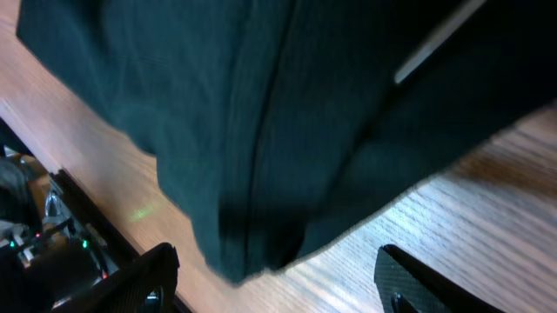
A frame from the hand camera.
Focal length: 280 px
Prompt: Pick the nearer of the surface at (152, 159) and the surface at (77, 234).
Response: The surface at (152, 159) is in front.

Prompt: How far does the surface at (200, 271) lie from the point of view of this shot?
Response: Approximately 11in.

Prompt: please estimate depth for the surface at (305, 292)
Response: The depth is 7in.

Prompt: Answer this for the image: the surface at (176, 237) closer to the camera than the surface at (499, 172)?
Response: No.

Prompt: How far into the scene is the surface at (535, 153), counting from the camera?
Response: Depth: 4in.

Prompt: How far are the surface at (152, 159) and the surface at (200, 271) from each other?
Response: The distance is about 5in.

